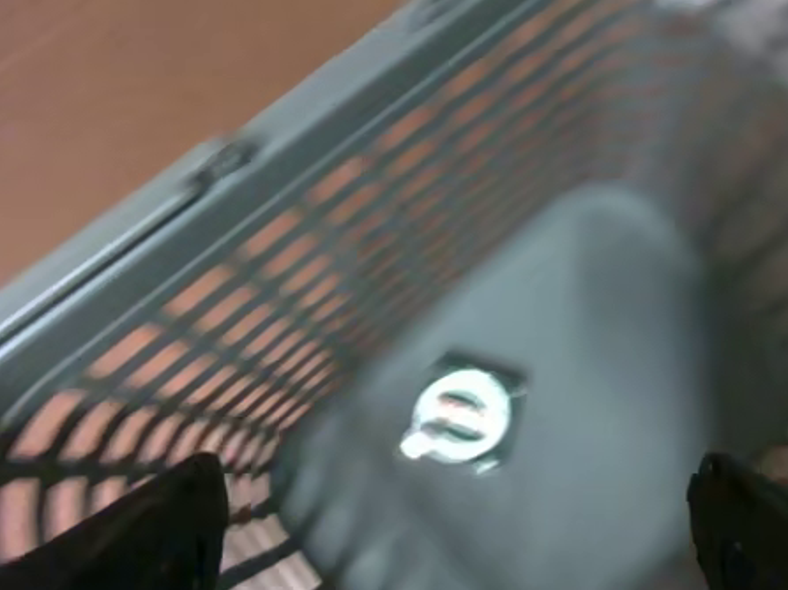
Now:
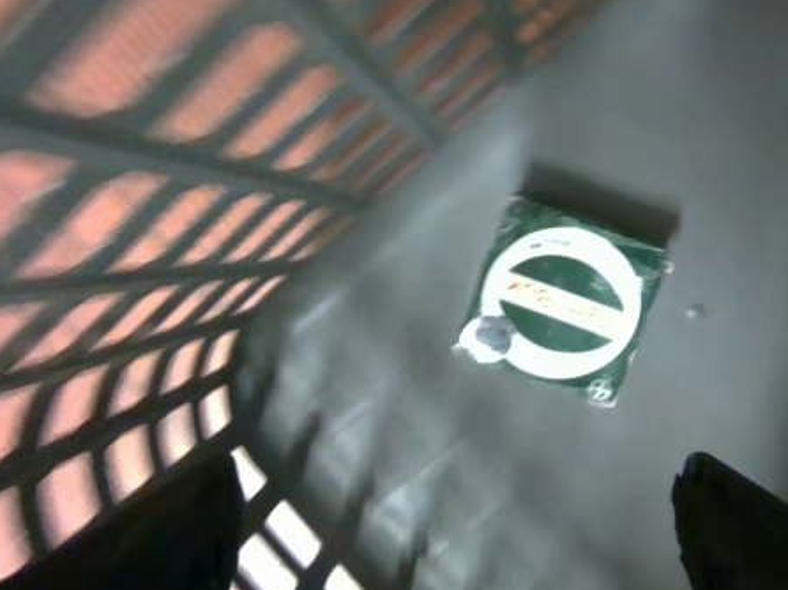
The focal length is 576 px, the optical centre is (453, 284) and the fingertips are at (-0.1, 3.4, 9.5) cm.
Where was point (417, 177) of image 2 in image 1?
[383, 351]
